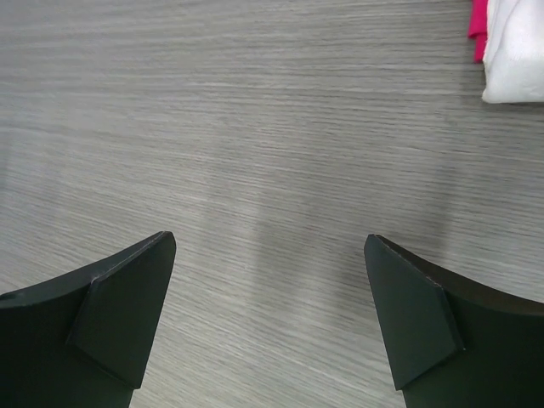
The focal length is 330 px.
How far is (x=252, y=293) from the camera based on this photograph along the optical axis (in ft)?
0.705

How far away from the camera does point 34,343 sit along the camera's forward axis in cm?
6.5

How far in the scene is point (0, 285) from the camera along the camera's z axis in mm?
325

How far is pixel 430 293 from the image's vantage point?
0.292ft

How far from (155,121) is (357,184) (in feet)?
0.540

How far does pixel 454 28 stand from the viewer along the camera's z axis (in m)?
0.177

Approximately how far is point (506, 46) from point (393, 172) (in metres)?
0.074

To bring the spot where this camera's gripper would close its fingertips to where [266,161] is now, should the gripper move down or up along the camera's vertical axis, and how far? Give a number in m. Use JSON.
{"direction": "up", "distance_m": 0.046}

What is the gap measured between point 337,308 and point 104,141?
0.230 m

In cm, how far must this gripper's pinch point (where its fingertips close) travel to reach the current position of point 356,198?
7.0

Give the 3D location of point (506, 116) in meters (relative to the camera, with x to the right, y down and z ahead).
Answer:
(0.117, -0.044, 0.165)

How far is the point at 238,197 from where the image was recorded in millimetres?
224

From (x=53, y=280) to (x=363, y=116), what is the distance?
0.555 ft

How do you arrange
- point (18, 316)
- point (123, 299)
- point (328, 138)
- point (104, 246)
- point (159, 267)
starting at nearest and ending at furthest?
point (18, 316) < point (123, 299) < point (159, 267) < point (328, 138) < point (104, 246)

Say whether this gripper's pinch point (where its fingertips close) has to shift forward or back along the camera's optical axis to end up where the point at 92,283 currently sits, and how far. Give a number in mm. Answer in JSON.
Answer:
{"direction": "back", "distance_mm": 62}

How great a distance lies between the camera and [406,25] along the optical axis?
0.188m

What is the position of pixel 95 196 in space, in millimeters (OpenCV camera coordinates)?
(-150, -6, 280)

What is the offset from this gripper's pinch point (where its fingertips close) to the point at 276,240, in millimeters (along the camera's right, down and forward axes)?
(5, 5, 61)

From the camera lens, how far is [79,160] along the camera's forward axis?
0.292 meters

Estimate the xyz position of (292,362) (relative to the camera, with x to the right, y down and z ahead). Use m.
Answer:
(0.012, 0.096, 0.201)

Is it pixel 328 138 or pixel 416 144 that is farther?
pixel 328 138

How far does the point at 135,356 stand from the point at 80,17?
0.326 meters

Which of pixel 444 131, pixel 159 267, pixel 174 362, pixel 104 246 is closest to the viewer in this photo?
pixel 159 267

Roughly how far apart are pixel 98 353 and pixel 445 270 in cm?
10.3

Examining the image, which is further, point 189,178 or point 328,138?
point 189,178

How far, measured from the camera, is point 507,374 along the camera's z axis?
6.2 centimetres

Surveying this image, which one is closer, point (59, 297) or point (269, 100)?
point (59, 297)
